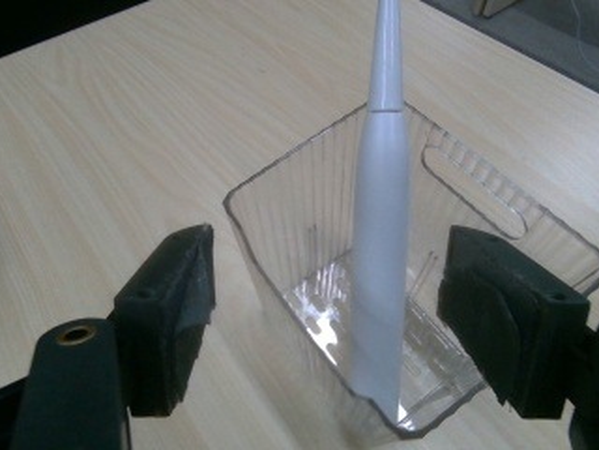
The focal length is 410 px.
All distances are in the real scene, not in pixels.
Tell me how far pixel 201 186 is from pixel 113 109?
0.123 m

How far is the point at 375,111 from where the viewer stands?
0.548 ft

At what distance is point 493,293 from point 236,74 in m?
0.341

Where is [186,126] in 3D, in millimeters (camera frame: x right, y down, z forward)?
(-94, -81, 334)

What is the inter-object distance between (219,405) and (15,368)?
122 mm

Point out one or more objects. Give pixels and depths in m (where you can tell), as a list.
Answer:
- toothbrush handle (380, 233): 0.167 m
- bin (495, 201)

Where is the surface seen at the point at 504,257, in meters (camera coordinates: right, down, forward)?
(0.042, 0.007, 0.083)

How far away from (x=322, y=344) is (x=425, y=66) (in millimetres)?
277

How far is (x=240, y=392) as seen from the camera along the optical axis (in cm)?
22.2

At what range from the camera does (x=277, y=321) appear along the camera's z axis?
207 mm

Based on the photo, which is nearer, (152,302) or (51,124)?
(152,302)

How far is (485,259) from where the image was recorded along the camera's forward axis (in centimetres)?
8.6

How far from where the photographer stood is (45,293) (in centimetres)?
25.5

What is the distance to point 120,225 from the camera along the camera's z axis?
0.282 meters

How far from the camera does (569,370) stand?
0.069m

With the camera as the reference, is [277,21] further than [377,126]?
Yes

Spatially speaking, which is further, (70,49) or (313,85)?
(70,49)

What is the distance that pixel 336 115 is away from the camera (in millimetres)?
341
